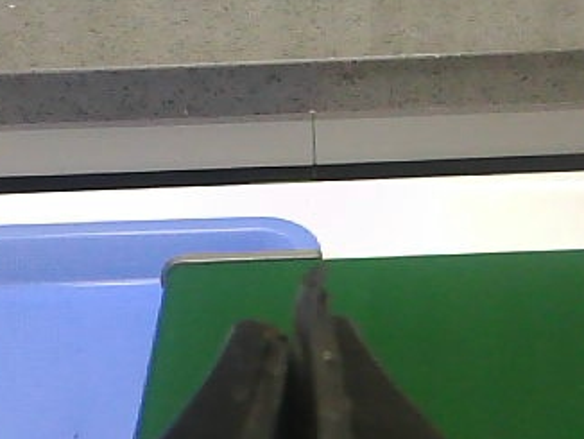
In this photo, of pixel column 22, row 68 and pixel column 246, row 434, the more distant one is pixel column 22, row 68.
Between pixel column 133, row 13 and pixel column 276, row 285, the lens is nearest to pixel column 276, row 285.
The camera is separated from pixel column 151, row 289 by 522 mm.
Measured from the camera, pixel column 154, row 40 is 585 mm away.
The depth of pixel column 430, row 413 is 356 mm.
